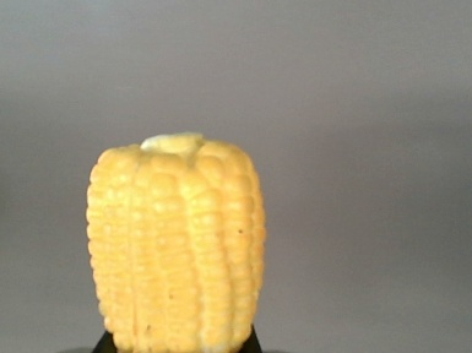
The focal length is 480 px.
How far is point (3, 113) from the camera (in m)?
0.429
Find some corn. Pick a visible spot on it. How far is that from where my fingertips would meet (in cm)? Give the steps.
Where the fingertips would meet: at (187, 331), depth: about 16.4 cm
Corn: at (175, 212), depth: about 11.6 cm
Forward = object depth - fingertip depth = 11.6 - 16.4 = -4.8 cm
Right of the fingertips: about 0.0 cm
Down from the fingertips: about -4.7 cm
Distance = sqrt(forward^2 + right^2 + down^2) = sqrt((-4.8)^2 + 0.0^2 + (-4.7)^2) = 6.7 cm
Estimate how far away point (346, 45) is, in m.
0.365
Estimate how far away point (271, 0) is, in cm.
36.5
